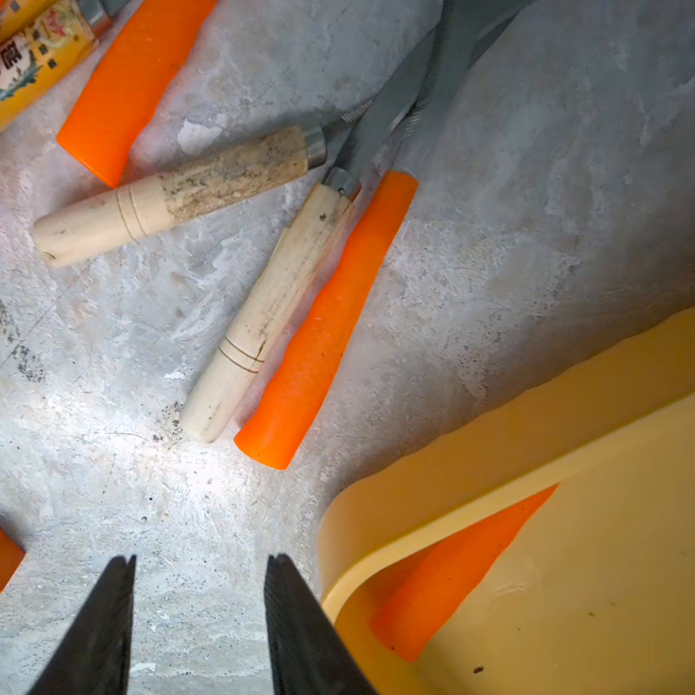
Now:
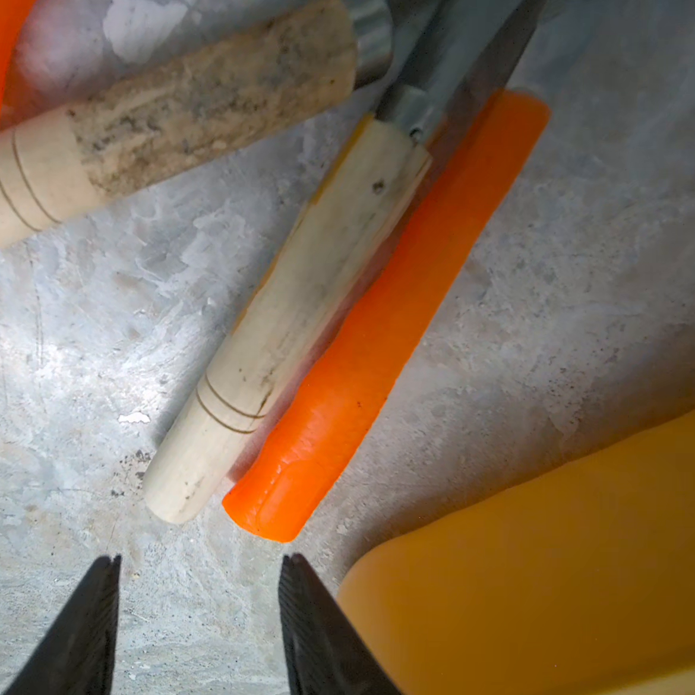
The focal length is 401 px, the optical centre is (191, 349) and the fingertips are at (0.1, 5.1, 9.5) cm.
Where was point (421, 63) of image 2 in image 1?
[344, 157]
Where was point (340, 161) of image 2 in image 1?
[303, 205]
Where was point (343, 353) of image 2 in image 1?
[312, 323]
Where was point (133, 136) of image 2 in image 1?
[192, 188]
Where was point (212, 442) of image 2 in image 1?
[227, 375]
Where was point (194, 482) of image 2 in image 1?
[215, 406]
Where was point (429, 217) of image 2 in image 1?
[358, 239]
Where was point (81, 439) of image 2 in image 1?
[137, 391]
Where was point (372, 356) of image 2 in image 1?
[329, 322]
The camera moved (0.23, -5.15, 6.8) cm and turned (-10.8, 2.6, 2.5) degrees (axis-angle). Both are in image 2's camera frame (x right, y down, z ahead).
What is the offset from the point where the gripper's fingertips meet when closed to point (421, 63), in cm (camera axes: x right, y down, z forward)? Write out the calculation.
Same point in image 1: (344, 157)
Lens distortion: small
With the camera's turn undone = (344, 157) rotated by (10.8, -2.6, -2.5) degrees = (329, 51)
Disparity in x = 329 − 421 = -92 px
Pixels from centre = 329 − 191 = 138 px
Depth = (focal length × move right − pixels from centre × move ahead) / disparity = (401 × 0.23 − 138 × 6.8) / (-92) = (92.23 − 938.4) / (-92) = -846.17 / (-92) = 9.2 cm
Right of the camera ≈ 5.3 cm
Down from the camera ≈ -6.1 cm
From the fingertips = (right, down, depth) − fingertips = (5.3, -6.1, 9.2) − (0.1, 5.1, 9.5) = (5.2, -11.2, -0.3) cm
Is that point where the fingertips would close? no
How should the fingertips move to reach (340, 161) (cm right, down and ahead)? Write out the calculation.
Same point in image 1: (303, 205)
Lens distortion: small
With the camera's turn undone = (303, 205) rotated by (10.8, -2.6, -2.5) degrees = (284, 110)
Disparity in x = 284 − 340 = -56 px
Pixels from centre = 284 − 191 = 93 px
Depth = (focal length × move right − pixels from centre × move ahead) / disparity = (401 × 0.23 − 93 × 6.8) / (-56) = (92.23 − 632.4) / (-56) = -540.17 / (-56) = 9.6 cm
Right of the camera ≈ 3.6 cm
Down from the camera ≈ -4.2 cm
From the fingertips = (right, down, depth) − fingertips = (3.6, -4.2, 9.6) − (0.1, 5.1, 9.5) = (3.5, -9.3, 0.1) cm
Is that point where the fingertips would close? no
